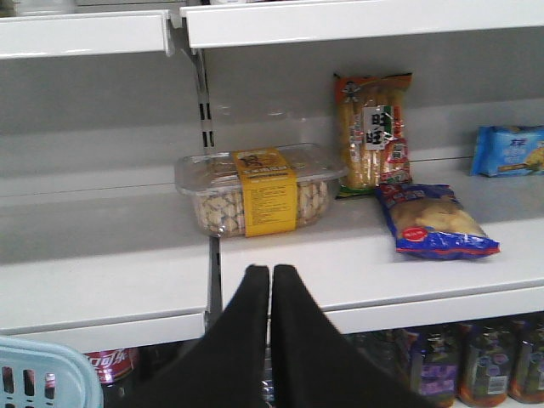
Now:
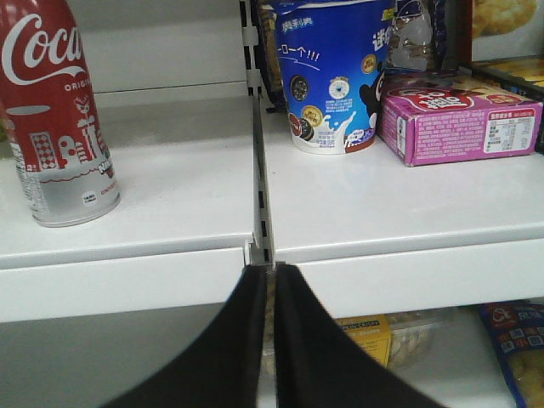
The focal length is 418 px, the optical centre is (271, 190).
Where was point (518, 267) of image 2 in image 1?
[333, 17]
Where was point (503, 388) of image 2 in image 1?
[386, 231]
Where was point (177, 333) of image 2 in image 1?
[127, 218]
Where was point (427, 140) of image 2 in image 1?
out of view
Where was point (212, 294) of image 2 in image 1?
[142, 45]
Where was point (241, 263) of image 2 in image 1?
[163, 24]
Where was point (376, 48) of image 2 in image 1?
out of view
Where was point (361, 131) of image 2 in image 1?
out of view
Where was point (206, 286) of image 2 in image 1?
[138, 38]
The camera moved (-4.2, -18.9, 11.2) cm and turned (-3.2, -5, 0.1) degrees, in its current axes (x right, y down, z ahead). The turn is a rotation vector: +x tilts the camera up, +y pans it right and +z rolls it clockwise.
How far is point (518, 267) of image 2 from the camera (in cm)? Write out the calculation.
Same point in image 1: (333, 17)
Lens distortion: small
With the camera's turn undone = (333, 17) rotated by (3.2, 5, -0.1) degrees = (373, -14)
Shift in y = -14 - 267 = -281 px
Pixels from centre = -14 - 190 = -204 px
Depth = (focal length * move down - pixels from centre * move ahead) / shift = (418 * (-18.9) - (-204) * 11.2) / (-281) = (-7900.2 - (-2284.8)) / (-281) = -5615.4 / (-281) = 20.0 cm
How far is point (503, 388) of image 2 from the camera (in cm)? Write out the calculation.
Same point in image 1: (386, 231)
Lens distortion: small
With the camera's turn undone = (386, 231) rotated by (3.2, 5, -0.1) degrees = (426, 208)
Shift in y = 208 - 388 = -180 px
Pixels from centre = 208 - 190 = 18 px
Depth = (focal length * move down - pixels from centre * move ahead) / shift = (418 * (-18.9) - 18 * 11.2) / (-180) = (-7900.2 - 201.6) / (-180) = -8101.8 / (-180) = 45.0 cm
